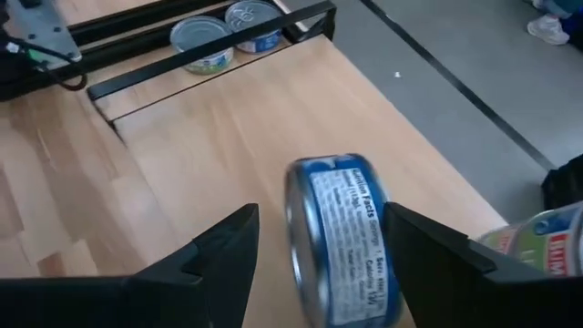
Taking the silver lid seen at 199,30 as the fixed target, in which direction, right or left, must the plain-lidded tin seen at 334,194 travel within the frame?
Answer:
left
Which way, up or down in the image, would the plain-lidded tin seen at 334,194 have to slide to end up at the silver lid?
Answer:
up
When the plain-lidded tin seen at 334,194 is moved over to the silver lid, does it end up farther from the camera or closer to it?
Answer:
farther
